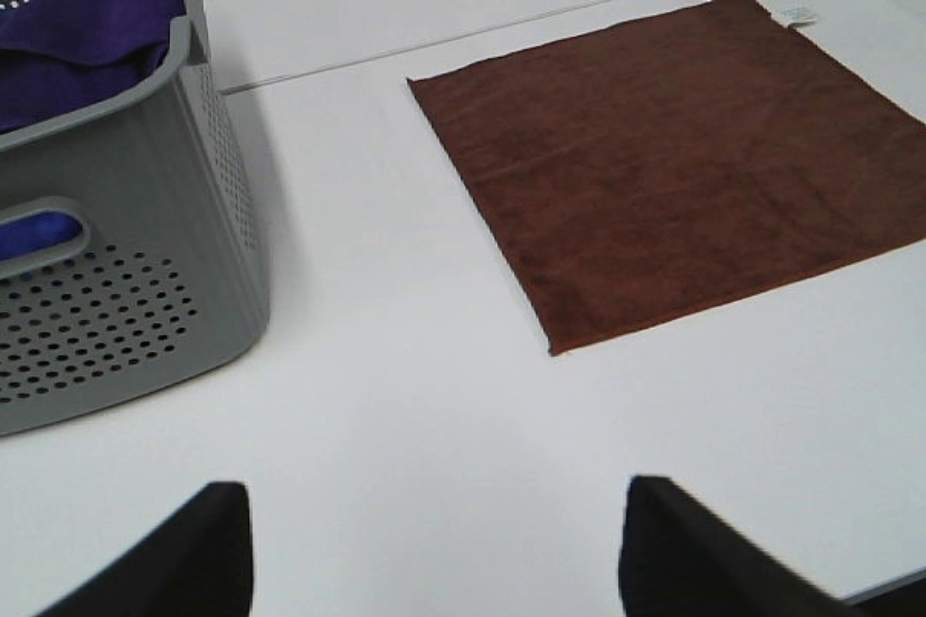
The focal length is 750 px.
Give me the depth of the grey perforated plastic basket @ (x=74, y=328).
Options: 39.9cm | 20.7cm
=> 39.9cm
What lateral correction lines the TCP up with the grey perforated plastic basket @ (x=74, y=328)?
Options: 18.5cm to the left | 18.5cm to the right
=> 18.5cm to the left
